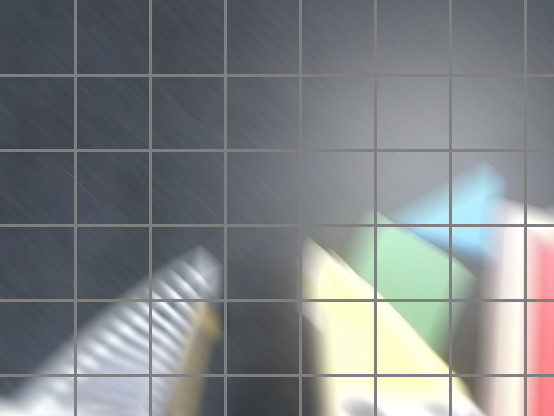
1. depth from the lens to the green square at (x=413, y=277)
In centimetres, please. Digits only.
16.3
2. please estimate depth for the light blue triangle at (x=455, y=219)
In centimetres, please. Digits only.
17.7
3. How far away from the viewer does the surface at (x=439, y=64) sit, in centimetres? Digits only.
20.4
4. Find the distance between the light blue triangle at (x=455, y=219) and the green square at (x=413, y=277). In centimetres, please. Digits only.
3.0
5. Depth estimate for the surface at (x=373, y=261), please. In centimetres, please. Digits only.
16.2
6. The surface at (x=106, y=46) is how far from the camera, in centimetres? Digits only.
17.9
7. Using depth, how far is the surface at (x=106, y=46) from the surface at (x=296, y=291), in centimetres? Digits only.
11.7
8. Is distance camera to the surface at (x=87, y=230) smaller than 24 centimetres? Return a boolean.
true
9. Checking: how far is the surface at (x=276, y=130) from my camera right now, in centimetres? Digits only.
18.1
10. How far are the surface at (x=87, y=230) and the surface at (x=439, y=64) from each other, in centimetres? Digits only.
15.6
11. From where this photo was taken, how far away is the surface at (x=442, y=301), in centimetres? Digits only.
16.3
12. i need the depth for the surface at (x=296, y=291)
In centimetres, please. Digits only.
16.5
